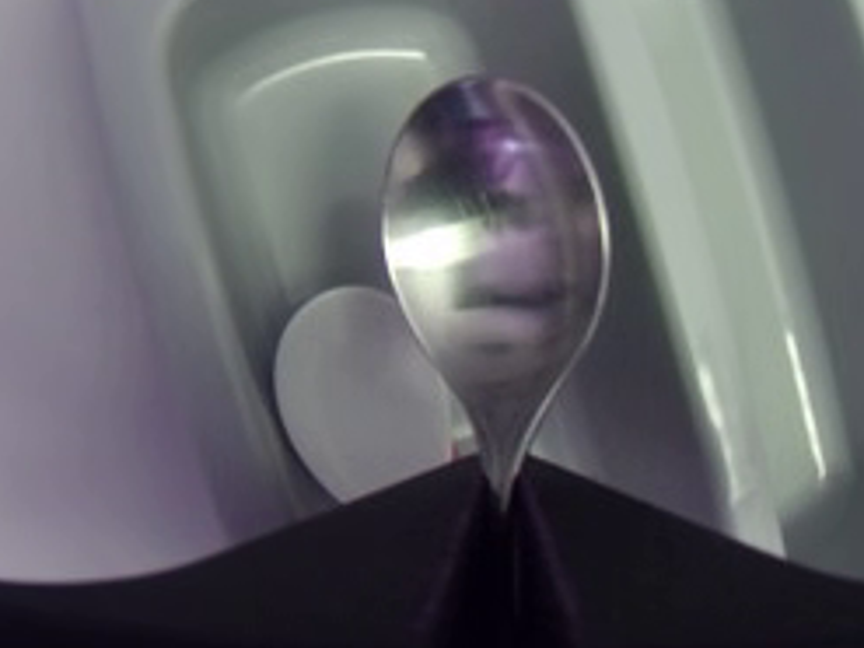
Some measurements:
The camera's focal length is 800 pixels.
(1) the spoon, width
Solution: 2.6 centimetres
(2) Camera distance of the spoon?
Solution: 9.5 centimetres
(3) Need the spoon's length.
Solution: 4.0 centimetres
